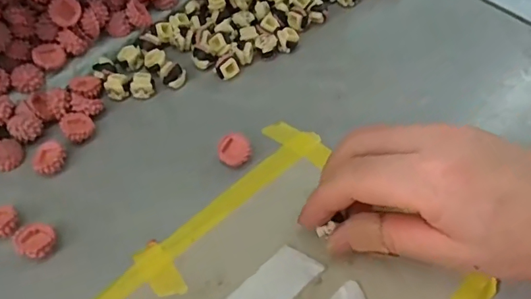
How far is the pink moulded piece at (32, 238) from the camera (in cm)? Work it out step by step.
Endpoints: (12, 238), (56, 238)
Physical size ≈ 2.4 cm
Size in pixels = 56 - 12 = 44 px
Focal length ≈ 490 px
Distance from the camera = focal length * physical size / size in pixels = 490 * 2.4 / 44 = 26.7 cm
